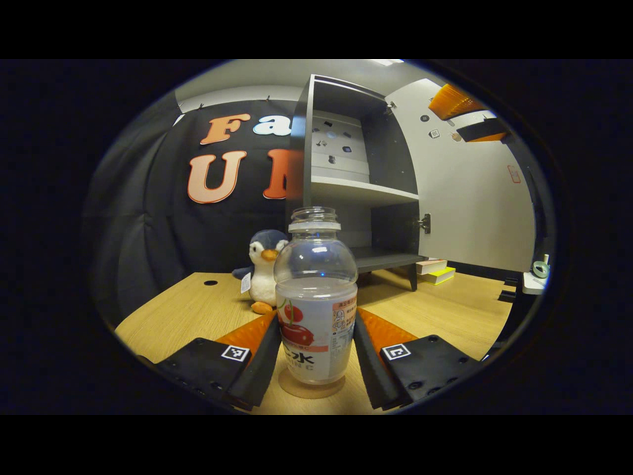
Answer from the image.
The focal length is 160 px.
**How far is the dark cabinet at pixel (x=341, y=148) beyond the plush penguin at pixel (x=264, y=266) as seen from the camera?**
248 mm

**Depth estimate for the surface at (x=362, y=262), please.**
371 mm

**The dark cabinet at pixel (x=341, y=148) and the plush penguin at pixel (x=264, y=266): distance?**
645 mm

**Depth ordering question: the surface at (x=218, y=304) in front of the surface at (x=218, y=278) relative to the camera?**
Yes

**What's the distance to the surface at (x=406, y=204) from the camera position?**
439 mm

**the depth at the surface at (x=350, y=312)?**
97 mm

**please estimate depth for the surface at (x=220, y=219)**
627 mm

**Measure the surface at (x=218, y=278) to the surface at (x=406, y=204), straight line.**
786 mm

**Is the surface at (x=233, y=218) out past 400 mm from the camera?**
Yes

